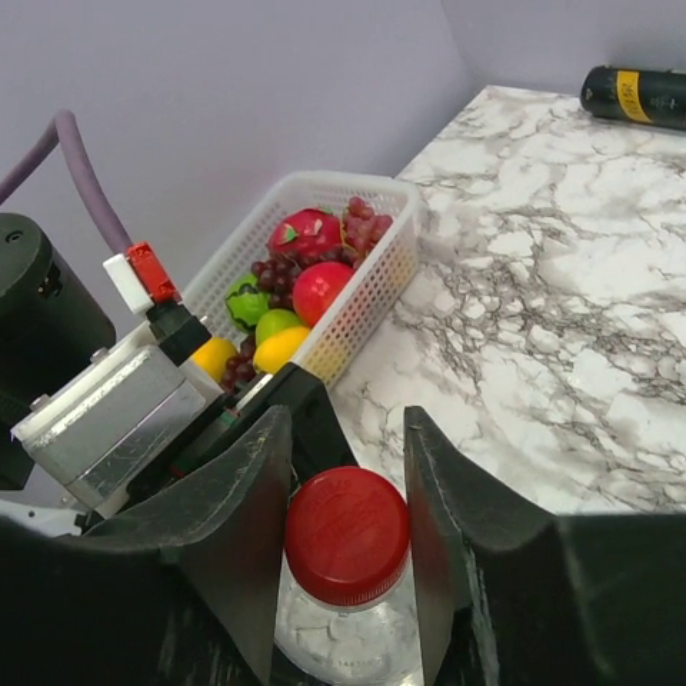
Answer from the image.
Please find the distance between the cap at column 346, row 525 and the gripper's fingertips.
2.9 centimetres

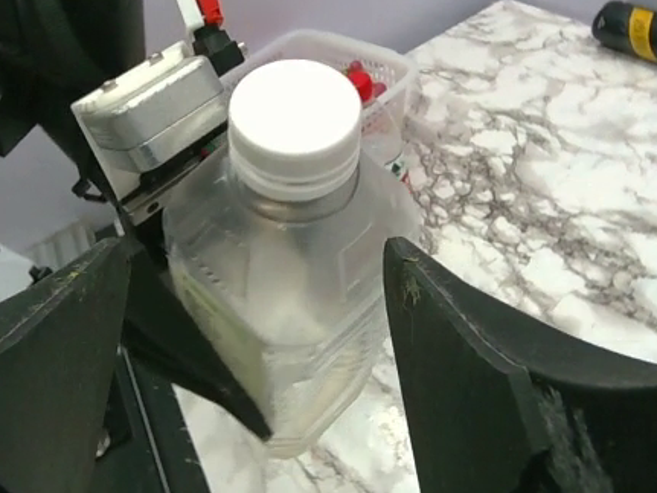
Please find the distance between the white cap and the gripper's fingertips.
4.4 centimetres

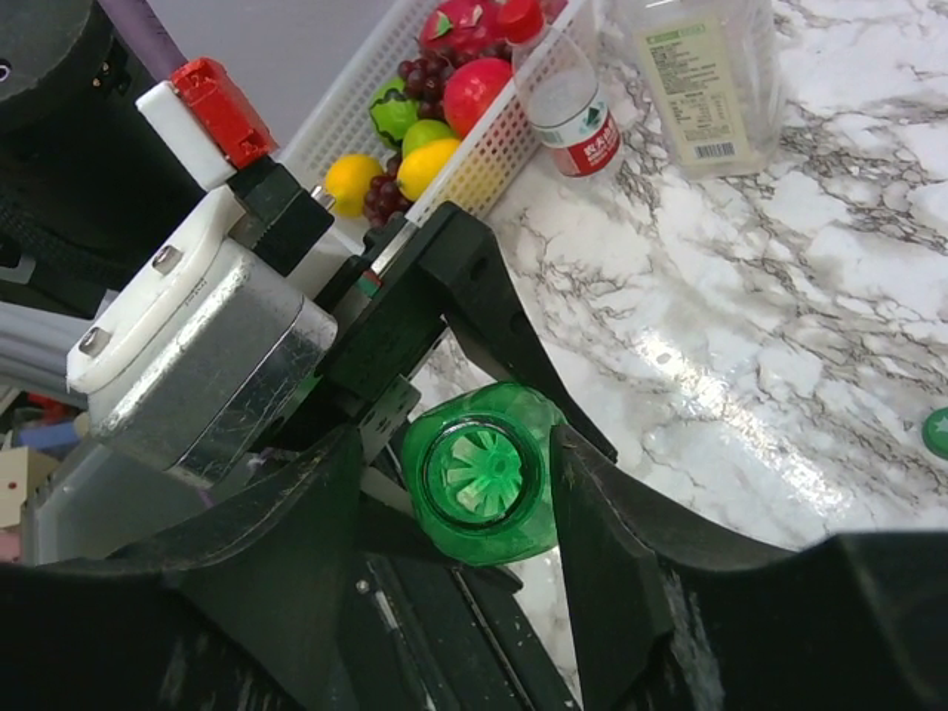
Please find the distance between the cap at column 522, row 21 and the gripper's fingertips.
37.1 centimetres

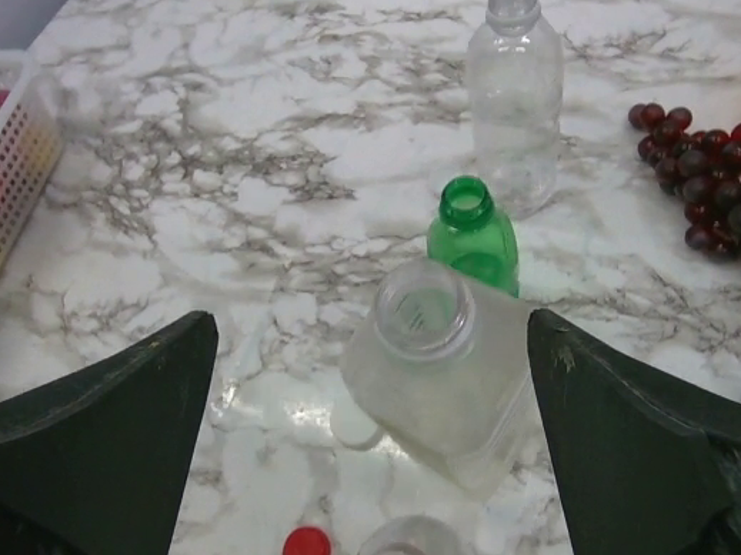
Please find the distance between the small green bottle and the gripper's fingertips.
18.5 centimetres

